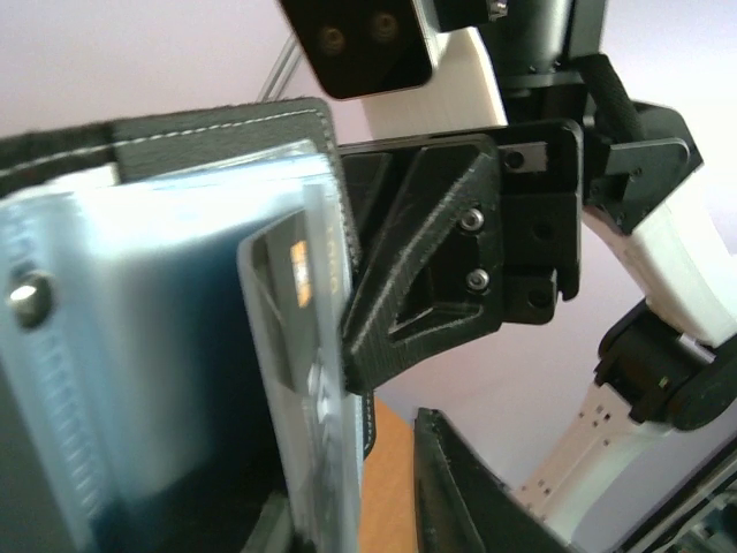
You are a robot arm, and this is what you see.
Of the pair the spot at pixel <667, 294> and the spot at pixel <557, 445>, the one farther out is the spot at pixel <557, 445>.
The nearer to the camera, of the spot at pixel <650, 39> and the spot at pixel <235, 152>, is the spot at pixel <235, 152>.
Measured from the camera, the spot at pixel <514, 143> is 151 mm away.
